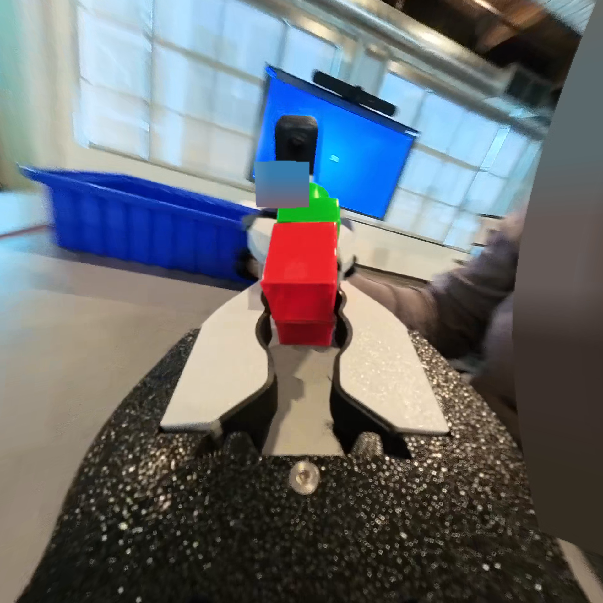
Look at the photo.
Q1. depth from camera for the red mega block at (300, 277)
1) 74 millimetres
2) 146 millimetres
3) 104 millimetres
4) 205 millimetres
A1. 3

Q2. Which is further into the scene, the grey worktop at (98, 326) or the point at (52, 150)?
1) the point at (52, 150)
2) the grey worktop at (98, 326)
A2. 1

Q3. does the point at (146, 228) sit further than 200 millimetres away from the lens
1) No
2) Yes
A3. 2

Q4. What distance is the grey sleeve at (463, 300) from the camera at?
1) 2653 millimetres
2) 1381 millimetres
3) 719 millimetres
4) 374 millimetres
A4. 4

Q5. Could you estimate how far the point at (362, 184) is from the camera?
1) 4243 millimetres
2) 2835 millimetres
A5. 2

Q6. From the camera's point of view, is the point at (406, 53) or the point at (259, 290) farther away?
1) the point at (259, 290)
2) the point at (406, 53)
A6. 2

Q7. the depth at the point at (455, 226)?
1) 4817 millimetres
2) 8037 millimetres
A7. 1

